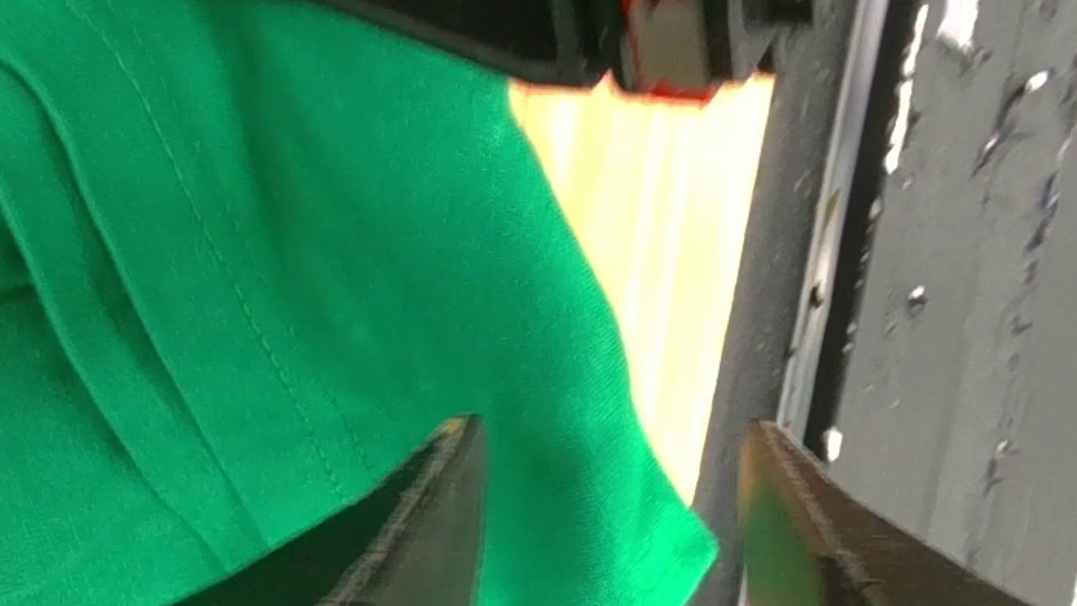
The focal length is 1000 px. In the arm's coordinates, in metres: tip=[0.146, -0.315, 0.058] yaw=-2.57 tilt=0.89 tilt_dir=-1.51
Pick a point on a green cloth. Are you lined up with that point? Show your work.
Green cloth: pixel (95, 237)
Spot straight below the gripper: (485, 396)
Error right in the picture ~ -0.065 m
Error up in the picture ~ 0.031 m
Picture right, in the arm's axes = (cos(yaw), sin(yaw)) = (cos(-2.57), sin(-2.57)) = (-0.841, -0.541)
Picture up, in the arm's axes = (-sin(yaw), cos(yaw)) = (0.541, -0.841)
Move = error right * picture right + error up * picture up = -0.065 * (-0.841, -0.541) + 0.031 * (0.541, -0.841) = (0.071, 0.009) m
Goal = tip + move = (0.146, -0.315) + (0.071, 0.009) = (0.217, -0.306) m
Distance to move = sqrt(0.071**2 + 0.009**2) = 0.072 m
Lined up (within 0.02 m)? 0.072 >= 0.02, so no
